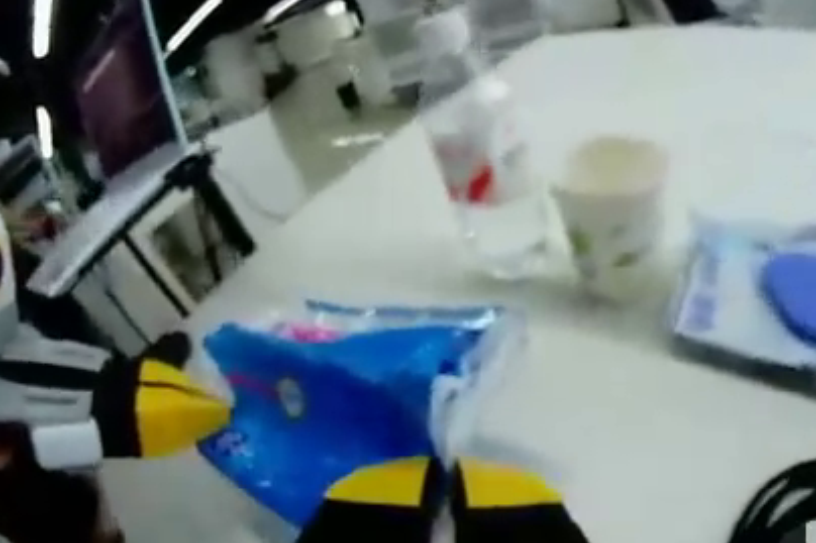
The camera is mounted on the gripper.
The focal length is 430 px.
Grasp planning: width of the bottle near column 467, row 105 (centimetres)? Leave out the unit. 5
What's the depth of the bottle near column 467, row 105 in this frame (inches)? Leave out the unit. 9
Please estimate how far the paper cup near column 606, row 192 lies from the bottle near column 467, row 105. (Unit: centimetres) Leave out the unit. 9
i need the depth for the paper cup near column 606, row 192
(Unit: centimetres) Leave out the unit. 19
